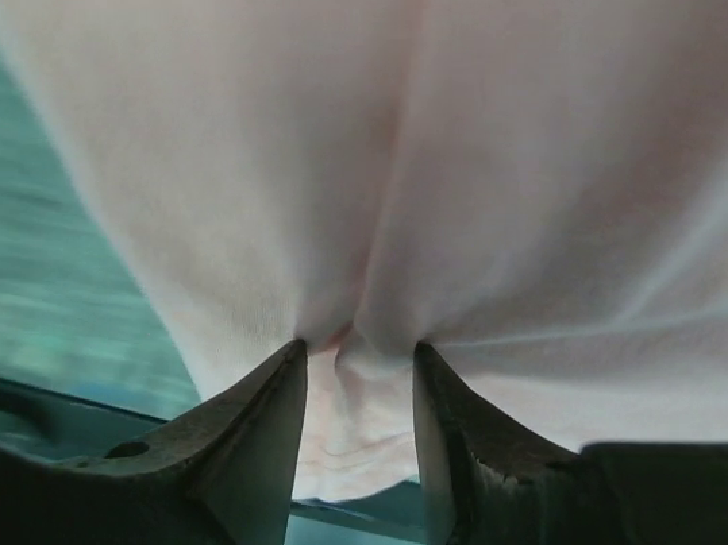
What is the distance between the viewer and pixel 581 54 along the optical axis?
0.251 feet

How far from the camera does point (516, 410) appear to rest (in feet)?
0.528

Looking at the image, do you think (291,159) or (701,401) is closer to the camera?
(291,159)

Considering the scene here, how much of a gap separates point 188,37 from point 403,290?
0.223ft

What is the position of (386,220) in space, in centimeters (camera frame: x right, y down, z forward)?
(0.5, -1.1, 11.0)

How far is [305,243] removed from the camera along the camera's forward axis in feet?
0.400

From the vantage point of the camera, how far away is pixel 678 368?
0.132 metres

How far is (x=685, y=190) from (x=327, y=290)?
0.080 meters

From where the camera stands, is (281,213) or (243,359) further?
(243,359)

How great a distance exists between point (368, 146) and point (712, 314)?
0.084m

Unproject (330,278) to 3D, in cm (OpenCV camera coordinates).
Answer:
(-0.8, 0.2, 13.0)

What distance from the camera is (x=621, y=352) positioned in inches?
5.13

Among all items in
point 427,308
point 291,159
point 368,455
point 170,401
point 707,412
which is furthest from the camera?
point 170,401

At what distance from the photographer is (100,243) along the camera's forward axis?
14.0cm

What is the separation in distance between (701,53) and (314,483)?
0.207 m

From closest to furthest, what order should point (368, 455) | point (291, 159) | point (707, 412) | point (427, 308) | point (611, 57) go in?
point (611, 57)
point (291, 159)
point (427, 308)
point (707, 412)
point (368, 455)

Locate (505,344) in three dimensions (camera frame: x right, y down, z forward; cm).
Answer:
(3.7, 1.9, 13.5)

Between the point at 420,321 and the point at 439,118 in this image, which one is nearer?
the point at 439,118

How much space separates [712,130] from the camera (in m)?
0.082

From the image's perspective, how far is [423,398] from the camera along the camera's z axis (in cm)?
11.4

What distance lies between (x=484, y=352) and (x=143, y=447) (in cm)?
8.9

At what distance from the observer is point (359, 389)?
16.1cm

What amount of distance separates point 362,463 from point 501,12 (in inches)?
6.73
